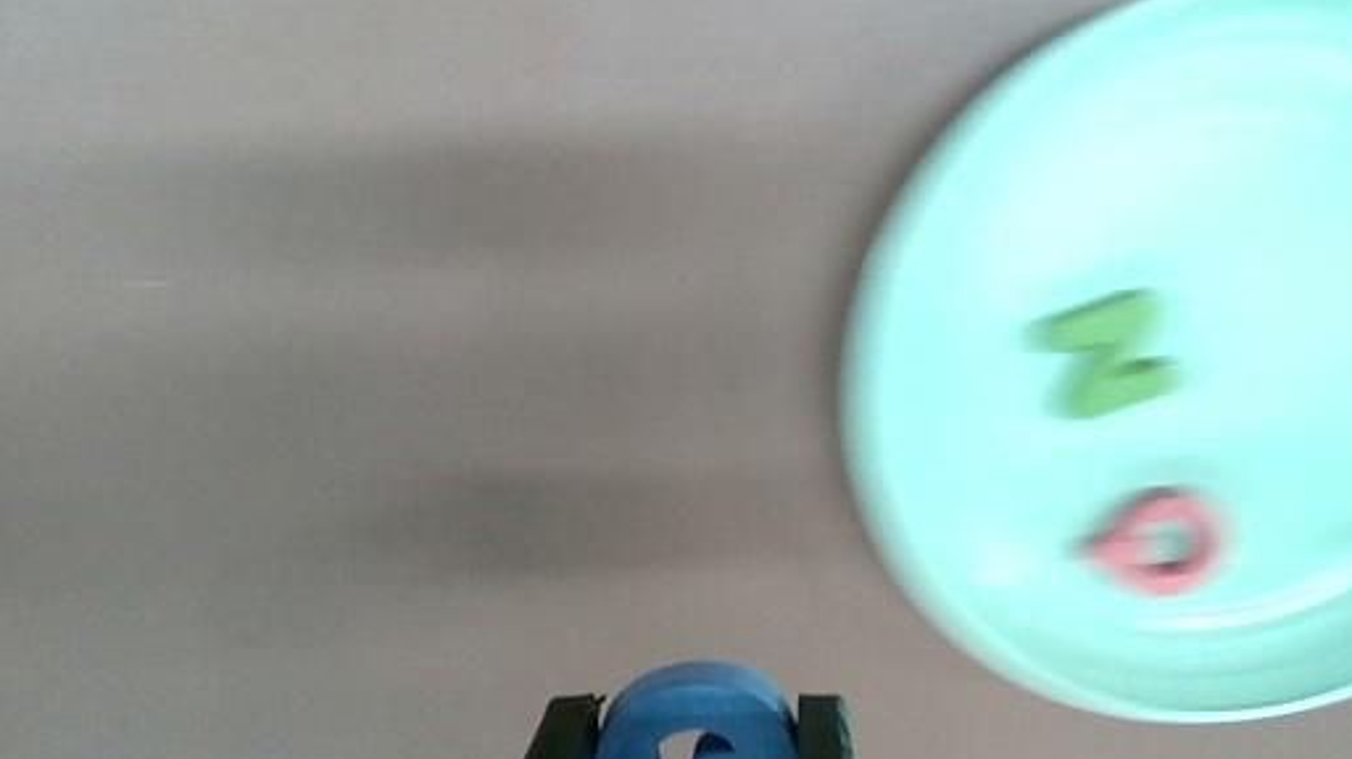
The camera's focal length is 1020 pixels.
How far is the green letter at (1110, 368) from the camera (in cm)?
28.1
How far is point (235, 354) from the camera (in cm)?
27.9
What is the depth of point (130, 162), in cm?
26.3
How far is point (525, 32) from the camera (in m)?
0.253
